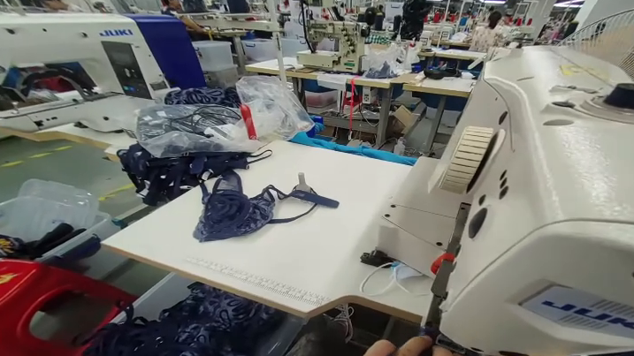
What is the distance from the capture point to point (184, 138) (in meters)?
0.72

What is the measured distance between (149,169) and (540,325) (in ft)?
2.88

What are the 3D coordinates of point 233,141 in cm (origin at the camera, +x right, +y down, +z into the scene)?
(-21.5, -11.7, 81.6)

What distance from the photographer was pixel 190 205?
0.63 meters

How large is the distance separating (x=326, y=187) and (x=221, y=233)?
0.889 feet

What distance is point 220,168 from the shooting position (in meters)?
0.76

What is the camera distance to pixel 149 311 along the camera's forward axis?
2.737 ft

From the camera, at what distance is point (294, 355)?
49.3 centimetres

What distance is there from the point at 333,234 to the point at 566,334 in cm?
45.3

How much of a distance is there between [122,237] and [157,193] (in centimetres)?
24.6

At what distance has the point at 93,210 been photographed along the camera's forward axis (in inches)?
56.22

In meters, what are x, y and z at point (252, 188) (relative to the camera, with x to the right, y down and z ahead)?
(-0.153, 0.038, 0.710)

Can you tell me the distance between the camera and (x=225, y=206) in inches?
23.09

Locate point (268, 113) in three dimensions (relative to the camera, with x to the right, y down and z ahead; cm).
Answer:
(-13.3, -23.8, 91.4)

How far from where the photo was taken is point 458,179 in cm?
20.5

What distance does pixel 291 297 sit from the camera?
1.342 ft

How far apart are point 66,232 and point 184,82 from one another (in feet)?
3.35

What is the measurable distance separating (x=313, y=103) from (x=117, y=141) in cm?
322.4
